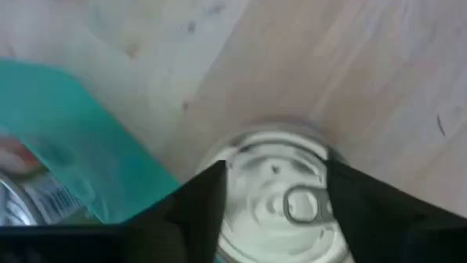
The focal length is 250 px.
The gripper, to aim squarely at the upright can @ (276, 200), must move in the image down.
The arm's lateral step to align the jaws with the upright can @ (276, 200) is 0.007 meters right.
Only counting the approach direction, the upright can @ (276, 200) is forward of the fingertip plane by 0.057 meters.
